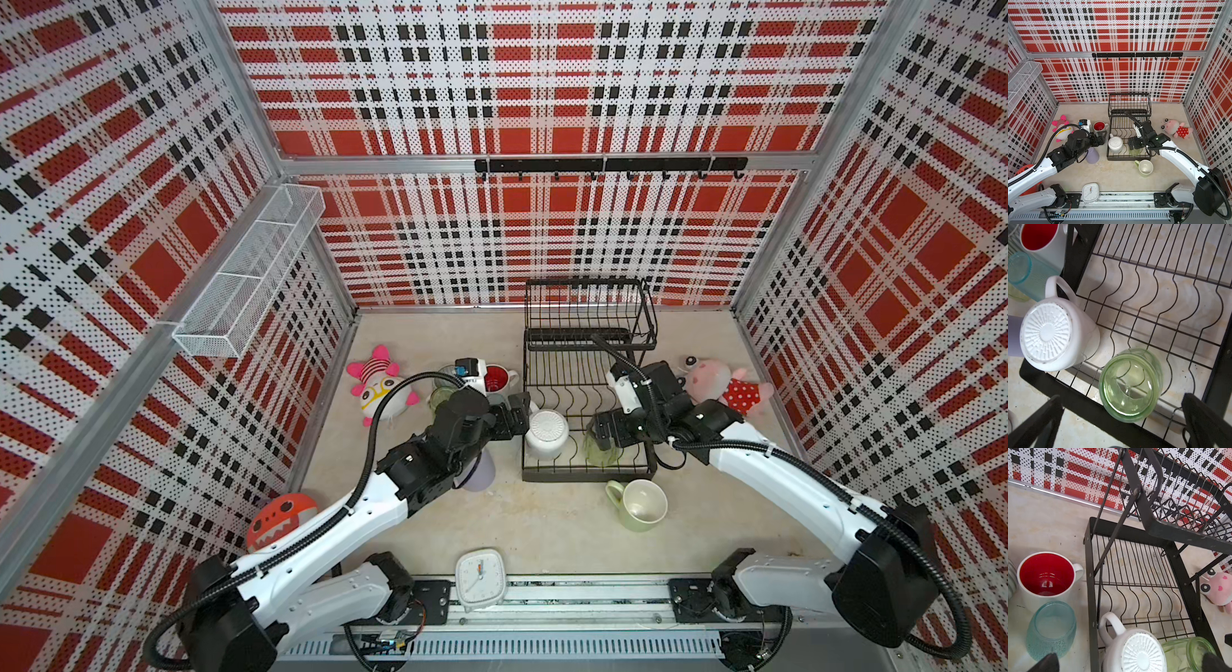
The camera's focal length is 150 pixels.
Which direction along the image's vertical axis must the gripper shift to point at the upturned white mug seen at x=1135, y=664?
down
Estimate the left/right move needed to align the gripper with the upturned white mug seen at x=1135, y=664.
right 0.009 meters
Distance from the jaw tips to the upturned white mug seen at x=1135, y=664 along the approach axis?
about 0.074 meters
